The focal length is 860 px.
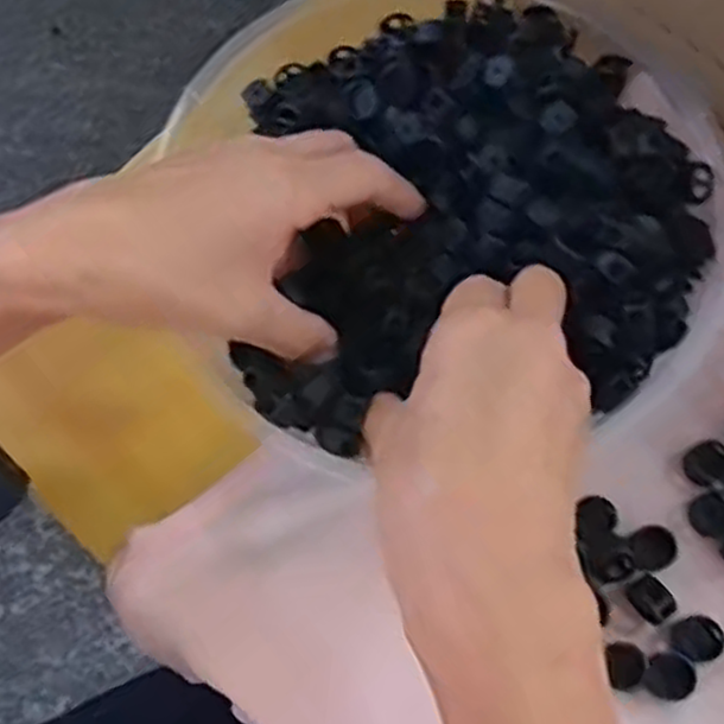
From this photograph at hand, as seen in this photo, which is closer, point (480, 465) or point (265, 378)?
point (480, 465)

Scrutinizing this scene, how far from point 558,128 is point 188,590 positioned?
0.235m

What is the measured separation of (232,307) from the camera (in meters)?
0.299

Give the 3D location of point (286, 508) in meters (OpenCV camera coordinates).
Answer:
(-0.030, 0.059, 0.342)

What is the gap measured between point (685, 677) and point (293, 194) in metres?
0.225

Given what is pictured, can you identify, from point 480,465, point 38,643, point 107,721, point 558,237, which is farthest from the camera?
point 38,643

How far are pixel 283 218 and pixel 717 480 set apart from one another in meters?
0.196

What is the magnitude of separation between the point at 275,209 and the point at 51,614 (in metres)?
0.679

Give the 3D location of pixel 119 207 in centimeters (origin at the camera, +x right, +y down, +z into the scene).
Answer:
(-7.8, -5.0, 27.7)

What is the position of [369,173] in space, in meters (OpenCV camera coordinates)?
(0.003, -0.071, 0.325)

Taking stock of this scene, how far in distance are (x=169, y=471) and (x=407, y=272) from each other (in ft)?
0.414

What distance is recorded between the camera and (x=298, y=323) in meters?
0.318

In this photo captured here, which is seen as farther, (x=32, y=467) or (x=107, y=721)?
(x=107, y=721)

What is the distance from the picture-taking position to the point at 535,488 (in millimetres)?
244

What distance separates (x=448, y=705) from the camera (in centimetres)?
22.3

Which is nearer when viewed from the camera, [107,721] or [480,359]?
[480,359]

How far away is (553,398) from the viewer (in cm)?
25.9

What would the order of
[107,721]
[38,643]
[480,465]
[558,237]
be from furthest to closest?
[38,643] > [107,721] > [558,237] > [480,465]

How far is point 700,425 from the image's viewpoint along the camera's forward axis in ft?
1.130

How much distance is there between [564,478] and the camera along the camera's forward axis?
25.0 cm

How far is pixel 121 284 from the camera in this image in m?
0.278

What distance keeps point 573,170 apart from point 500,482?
15.2cm

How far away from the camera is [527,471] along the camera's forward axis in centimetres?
24.6
